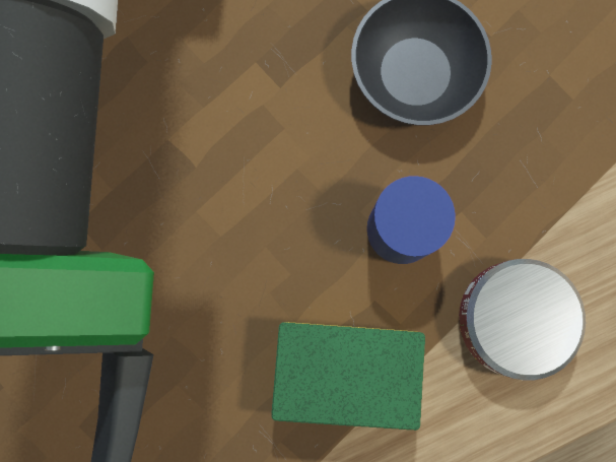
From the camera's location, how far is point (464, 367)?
49.7 cm

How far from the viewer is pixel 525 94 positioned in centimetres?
52.2

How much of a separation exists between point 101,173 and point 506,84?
0.319 m

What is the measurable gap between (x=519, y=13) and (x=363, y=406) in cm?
32.8

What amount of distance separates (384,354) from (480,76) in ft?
0.711

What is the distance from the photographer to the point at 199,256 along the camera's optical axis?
509 mm

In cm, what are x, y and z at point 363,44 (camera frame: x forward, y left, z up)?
(50.6, -4.2, 14.0)

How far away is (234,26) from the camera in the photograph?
0.531 meters

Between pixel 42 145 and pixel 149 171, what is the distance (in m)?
0.312

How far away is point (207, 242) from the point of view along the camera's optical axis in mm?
510

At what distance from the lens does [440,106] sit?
512mm

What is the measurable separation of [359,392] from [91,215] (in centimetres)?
23.7

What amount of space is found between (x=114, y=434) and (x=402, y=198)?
0.846 ft

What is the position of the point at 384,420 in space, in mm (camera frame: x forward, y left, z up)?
(453, -51, -127)

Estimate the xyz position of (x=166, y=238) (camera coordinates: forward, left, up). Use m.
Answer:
(0.511, 0.105, -0.005)

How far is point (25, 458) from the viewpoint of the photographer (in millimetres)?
493

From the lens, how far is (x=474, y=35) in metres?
0.501

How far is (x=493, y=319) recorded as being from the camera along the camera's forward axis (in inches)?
18.34
